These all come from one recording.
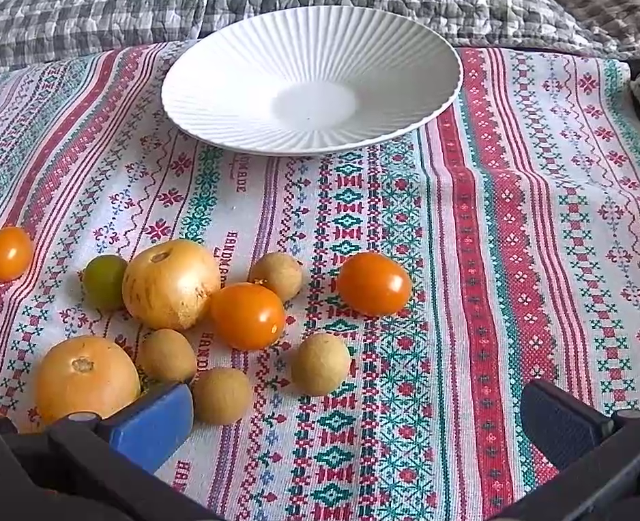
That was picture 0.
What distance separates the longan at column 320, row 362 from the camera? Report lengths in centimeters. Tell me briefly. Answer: Depth: 21.2 cm.
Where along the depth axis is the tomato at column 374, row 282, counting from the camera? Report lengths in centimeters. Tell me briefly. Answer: 23.5 cm from the camera.
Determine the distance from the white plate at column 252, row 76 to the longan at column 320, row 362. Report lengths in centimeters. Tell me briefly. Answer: Approximately 25.2 cm.
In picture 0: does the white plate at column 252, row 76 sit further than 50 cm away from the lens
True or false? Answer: False.
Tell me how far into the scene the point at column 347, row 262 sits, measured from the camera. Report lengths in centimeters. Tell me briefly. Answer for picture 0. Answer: Its depth is about 24.7 cm.
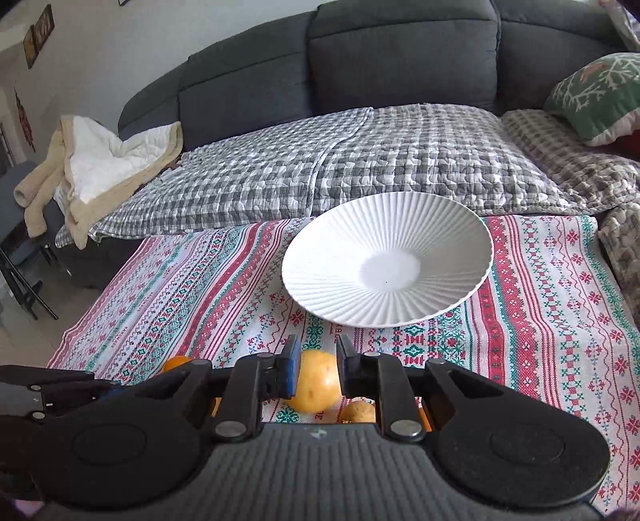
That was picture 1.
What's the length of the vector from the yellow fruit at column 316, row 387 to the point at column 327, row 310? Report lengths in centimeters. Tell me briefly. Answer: It's about 6.7 cm.
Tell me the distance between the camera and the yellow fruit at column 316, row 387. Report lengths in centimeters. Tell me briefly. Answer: 19.7 cm or so.
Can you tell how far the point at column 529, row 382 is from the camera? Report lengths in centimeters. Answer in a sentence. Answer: The camera is 16.9 cm from the point at column 529, row 382.
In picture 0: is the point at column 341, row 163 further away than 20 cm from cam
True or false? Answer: True.
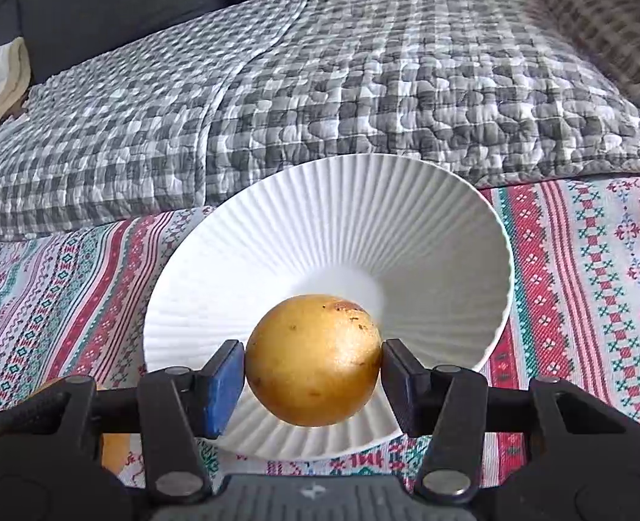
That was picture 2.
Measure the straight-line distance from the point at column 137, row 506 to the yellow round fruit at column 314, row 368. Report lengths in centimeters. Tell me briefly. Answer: They're about 9.0 cm apart.
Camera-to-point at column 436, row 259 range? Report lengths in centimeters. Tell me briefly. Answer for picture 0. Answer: Close to 26.7 cm.
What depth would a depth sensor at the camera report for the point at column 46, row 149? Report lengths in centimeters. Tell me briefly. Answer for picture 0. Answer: Maybe 35.0 cm.
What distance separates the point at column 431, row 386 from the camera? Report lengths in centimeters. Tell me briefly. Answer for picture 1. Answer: It's 8.4 cm away.
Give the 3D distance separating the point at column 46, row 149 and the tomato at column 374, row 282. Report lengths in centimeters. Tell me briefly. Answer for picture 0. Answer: That's roughly 28.3 cm.
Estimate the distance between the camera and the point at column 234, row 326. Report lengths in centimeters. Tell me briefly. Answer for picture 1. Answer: Around 29.8 cm.
